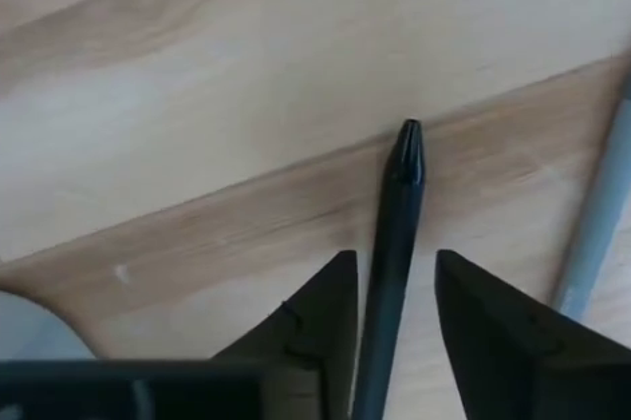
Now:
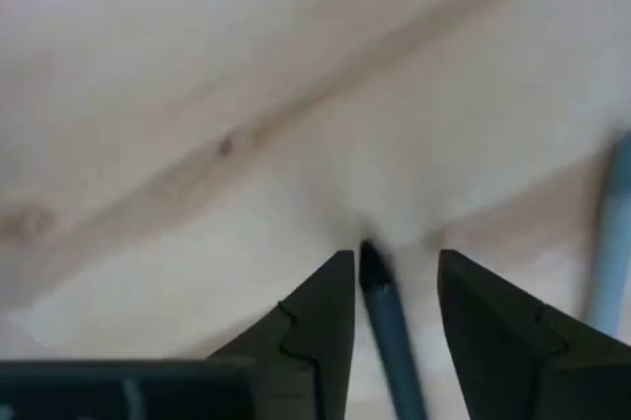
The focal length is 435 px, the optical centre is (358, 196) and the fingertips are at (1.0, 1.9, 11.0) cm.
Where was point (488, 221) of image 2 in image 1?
[490, 117]
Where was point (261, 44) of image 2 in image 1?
out of view
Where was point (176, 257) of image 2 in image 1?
[133, 98]
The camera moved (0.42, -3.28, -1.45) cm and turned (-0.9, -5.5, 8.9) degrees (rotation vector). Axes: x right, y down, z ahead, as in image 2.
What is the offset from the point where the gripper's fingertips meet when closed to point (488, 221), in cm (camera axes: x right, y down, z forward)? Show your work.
Same point in image 1: (490, 117)
Lens distortion: small
With the camera's turn undone = (490, 117) rotated by (0.9, 5.5, -8.9) degrees = (522, 84)
Shift in y = 84 − 221 = -137 px
Pixels from centre = 84 − 196 = -112 px
Depth = (focal length × move down − pixels from centre × move ahead) / shift = (435 × (-3.28) − (-112) × (-1.45)) / (-137) = (-1426.8 − 162.4) / (-137) = -1589.2 / (-137) = 11.6 cm
Right of the camera = (x − centre x) × depth / focal length = (488 − 358) × 11.6 / 435 = 3.5 cm
Down from the camera = (y − centre y) × depth / focal length = (221 − 196) × 11.6 / 435 = 0.7 cm
Offset = (right, down, depth) − fingertips = (3.5, 0.7, 11.6) − (1.0, 1.9, 11.0) = (2.5, -1.2, 0.6) cm
Would closing now pinch that exact spot? maybe
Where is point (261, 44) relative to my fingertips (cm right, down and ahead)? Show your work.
Same point in image 1: out of view, so can't triangulate
Depth ≈ 9.2 cm
Right of the camera = (x − centre x) × depth / focal length = (261 − 358) × 9.2 / 435 = -2.1 cm
Down from the camera = (y − centre y) × depth / focal length = (44 − 196) × 9.2 / 435 = -3.2 cm
Offset = (right, down, depth) − fingertips = (-2.1, -3.2, 9.2) − (1.0, 1.9, 11.0) = (-3.1, -5.1, -1.8) cm
Would closing now pinch that exact spot? no
